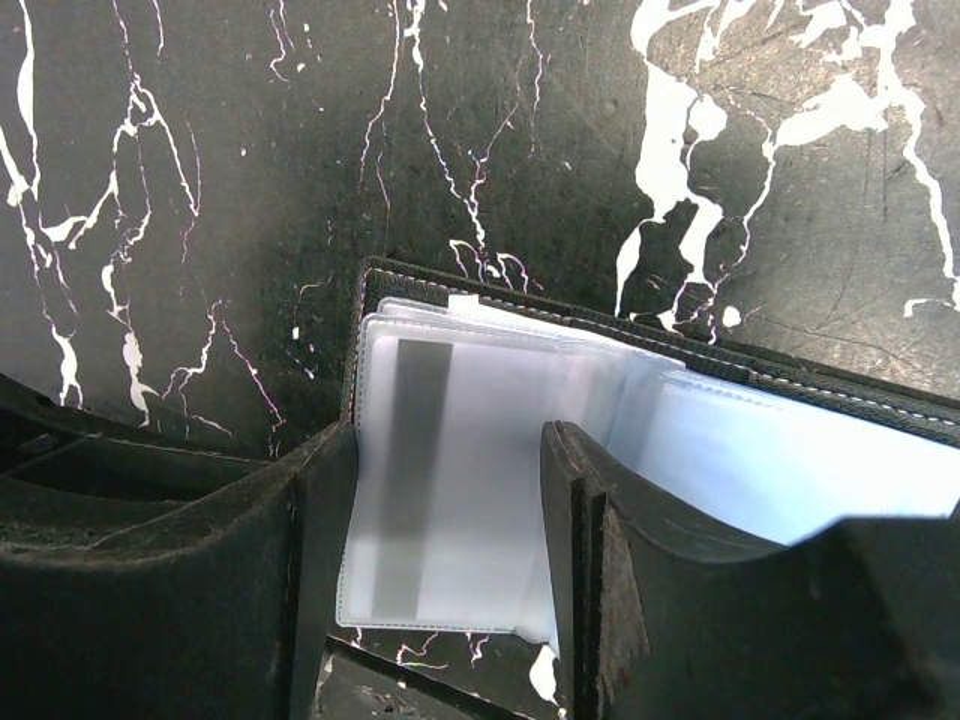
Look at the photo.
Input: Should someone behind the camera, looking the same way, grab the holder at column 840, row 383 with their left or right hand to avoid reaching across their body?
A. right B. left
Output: A
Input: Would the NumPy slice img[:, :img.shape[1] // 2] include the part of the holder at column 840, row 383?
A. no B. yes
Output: A
